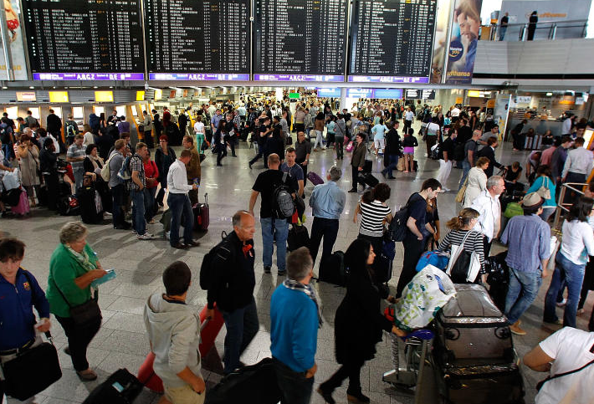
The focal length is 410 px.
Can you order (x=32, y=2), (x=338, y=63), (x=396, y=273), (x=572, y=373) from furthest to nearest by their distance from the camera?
1. (x=338, y=63)
2. (x=32, y=2)
3. (x=396, y=273)
4. (x=572, y=373)

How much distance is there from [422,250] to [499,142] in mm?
19256

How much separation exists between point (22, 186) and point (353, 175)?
833cm

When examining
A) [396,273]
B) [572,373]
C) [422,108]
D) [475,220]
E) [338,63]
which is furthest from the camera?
[422,108]

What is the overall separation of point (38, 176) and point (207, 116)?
39.7ft

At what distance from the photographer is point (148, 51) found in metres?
9.30

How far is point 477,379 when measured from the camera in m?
3.09

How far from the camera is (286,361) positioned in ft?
9.11

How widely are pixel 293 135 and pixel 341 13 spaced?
9.08m

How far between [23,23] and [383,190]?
8.56 metres

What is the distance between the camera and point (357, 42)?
10.8 m

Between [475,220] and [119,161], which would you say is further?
[119,161]

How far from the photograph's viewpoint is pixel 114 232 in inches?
302

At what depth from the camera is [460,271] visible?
4.61 meters

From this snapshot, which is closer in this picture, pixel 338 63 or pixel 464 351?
pixel 464 351

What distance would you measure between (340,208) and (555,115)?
22655mm

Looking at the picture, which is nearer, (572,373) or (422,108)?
(572,373)

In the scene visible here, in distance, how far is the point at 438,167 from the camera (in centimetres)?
1528

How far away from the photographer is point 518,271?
4717mm

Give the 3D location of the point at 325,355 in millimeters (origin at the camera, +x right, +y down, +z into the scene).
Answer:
(289, 1588, 4210)

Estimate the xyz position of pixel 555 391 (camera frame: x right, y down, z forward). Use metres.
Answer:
(1.50, 1.11, 2.50)

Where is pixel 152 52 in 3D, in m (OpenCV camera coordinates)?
(-3.35, -3.46, 9.33)

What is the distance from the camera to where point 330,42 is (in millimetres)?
10587
